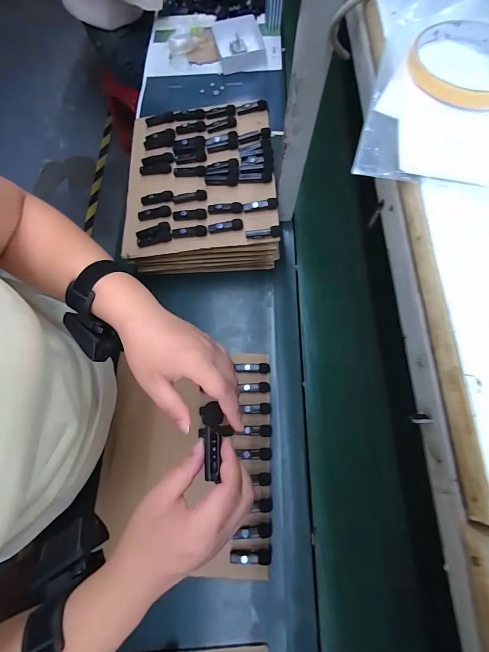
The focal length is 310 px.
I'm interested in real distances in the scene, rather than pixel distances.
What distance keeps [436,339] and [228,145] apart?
1.893 feet

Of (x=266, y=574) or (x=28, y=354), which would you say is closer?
(x=28, y=354)

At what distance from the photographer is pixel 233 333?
630mm

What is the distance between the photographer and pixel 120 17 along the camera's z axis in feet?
2.833

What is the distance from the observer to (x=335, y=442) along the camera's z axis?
0.568 metres

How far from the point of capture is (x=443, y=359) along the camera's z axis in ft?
0.533

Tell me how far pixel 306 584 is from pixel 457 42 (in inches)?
27.60

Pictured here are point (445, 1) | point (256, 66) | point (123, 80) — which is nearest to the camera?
point (445, 1)

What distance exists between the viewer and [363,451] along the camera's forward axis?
1.794 ft

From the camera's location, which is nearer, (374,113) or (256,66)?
(374,113)

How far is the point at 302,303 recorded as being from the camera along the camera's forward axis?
2.166ft

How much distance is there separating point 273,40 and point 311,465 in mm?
1115

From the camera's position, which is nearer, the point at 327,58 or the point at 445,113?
the point at 445,113

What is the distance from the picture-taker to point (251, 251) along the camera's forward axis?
1.837 feet

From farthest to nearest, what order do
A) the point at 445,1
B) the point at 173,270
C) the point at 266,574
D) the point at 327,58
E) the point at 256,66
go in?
the point at 256,66 → the point at 173,270 → the point at 266,574 → the point at 327,58 → the point at 445,1

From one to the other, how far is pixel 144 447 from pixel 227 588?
0.294m

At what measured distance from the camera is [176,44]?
2.644ft

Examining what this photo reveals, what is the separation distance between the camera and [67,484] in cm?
41.2

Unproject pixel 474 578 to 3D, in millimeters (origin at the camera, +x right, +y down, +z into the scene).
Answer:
(101, 109, 148)

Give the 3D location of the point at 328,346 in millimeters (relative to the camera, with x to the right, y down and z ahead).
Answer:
(166, 34, 610)

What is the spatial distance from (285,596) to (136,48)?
1.629m

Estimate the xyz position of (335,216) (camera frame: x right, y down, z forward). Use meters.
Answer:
(0.195, -0.237, 0.625)

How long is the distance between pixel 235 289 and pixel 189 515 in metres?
0.452
